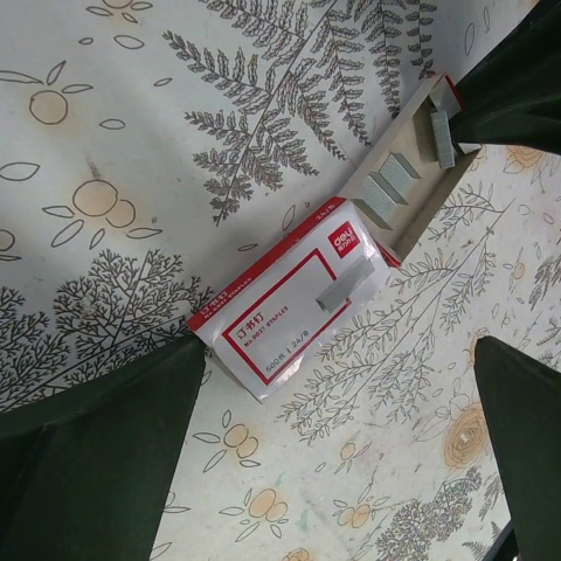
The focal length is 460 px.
- Give me a length estimate for the red-printed box at (285, 306).
- 6.7cm
- What depth does the camera see the red-printed box at (285, 306) at?
- 15.5cm
